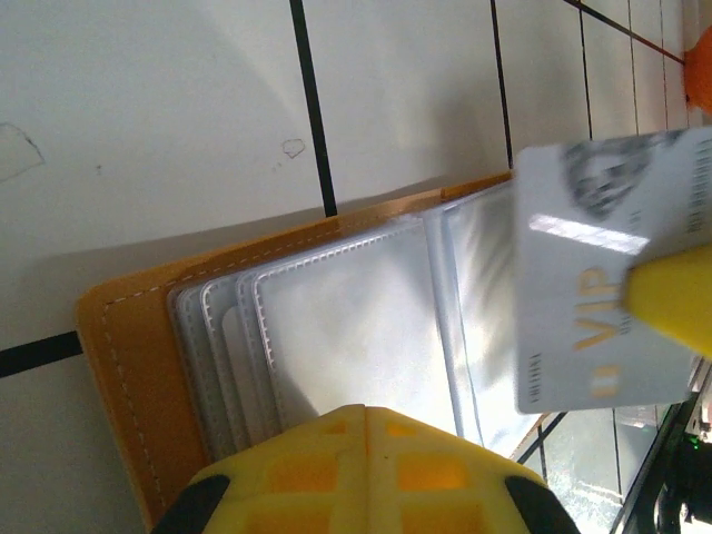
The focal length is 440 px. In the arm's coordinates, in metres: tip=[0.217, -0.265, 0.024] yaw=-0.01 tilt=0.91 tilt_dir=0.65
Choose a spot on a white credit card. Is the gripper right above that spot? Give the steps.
White credit card: at (606, 206)
Spot straight below the gripper: (311, 414)
Gap right in the image ≈ 0.065 m
Gap up in the image ≈ 0.053 m
Image right, in the arm's axes = (cos(yaw), sin(yaw)) = (cos(-0.01), sin(-0.01)) = (1.000, -0.010)
Image up, in the arm's axes = (-sin(yaw), cos(yaw)) = (0.010, 1.000)
Move = gap right * image right + gap up * image up = 0.065 * (1.000, -0.010) + 0.053 * (0.010, 1.000) = (0.066, 0.052) m
Goal = tip + move = (0.217, -0.265) + (0.066, 0.052) = (0.283, -0.213) m
Length of the move = sqrt(0.066^2 + 0.052^2) = 0.084 m
Lined up (within 0.02 m)? 0.084 >= 0.02, so no
